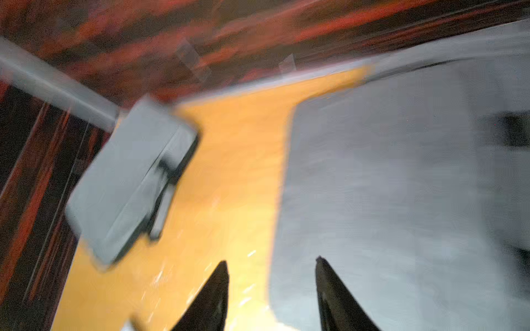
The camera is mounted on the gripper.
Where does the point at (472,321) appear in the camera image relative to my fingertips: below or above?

Below.

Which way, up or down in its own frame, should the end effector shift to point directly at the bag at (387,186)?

Down.

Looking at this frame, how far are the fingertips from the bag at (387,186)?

25.9 centimeters.

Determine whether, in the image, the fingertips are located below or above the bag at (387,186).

Below.

